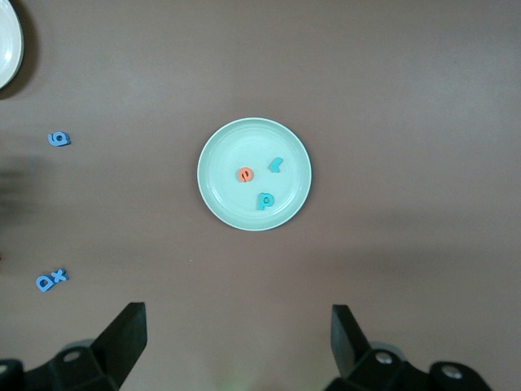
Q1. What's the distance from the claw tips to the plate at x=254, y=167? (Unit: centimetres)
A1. About 41.8 centimetres straight-line.

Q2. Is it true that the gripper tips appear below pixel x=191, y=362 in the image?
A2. No.

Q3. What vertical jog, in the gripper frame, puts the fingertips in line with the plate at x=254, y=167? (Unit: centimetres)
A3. You'd move 6.5 centimetres up.

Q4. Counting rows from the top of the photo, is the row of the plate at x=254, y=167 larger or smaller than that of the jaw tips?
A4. The row number is smaller for the plate at x=254, y=167.

